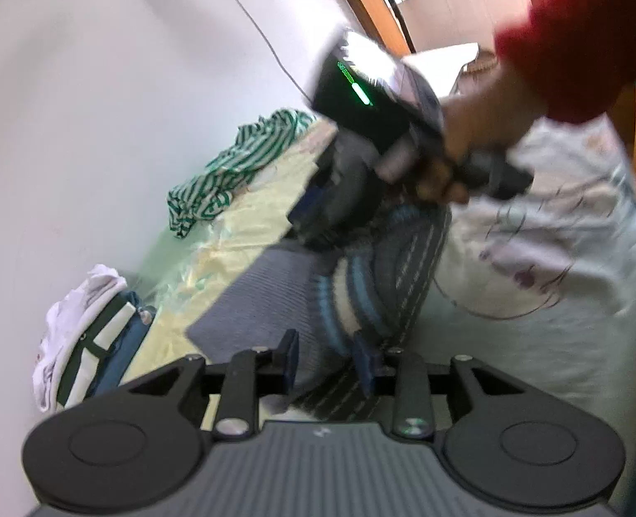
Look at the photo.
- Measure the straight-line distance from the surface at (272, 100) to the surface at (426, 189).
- 849 mm
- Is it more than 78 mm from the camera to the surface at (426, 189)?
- yes
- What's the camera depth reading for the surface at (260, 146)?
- 606 mm
